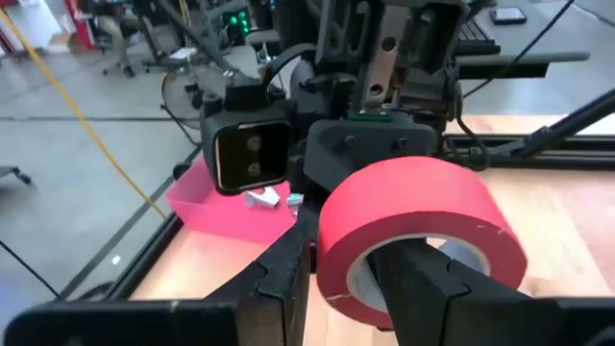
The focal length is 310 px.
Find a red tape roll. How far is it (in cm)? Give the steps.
Location: (413, 197)
Edge pixels: (318, 265), (498, 209)
Size in pixels = sqrt((498 - 318)**2 + (265 - 209)**2) = 189 px
Real size ~ 5.5 cm
Distance = focal length * real size / size in pixels = 310 * 5.5 / 189 = 9.0 cm
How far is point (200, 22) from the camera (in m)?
4.250
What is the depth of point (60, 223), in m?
1.939
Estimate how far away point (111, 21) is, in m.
4.093
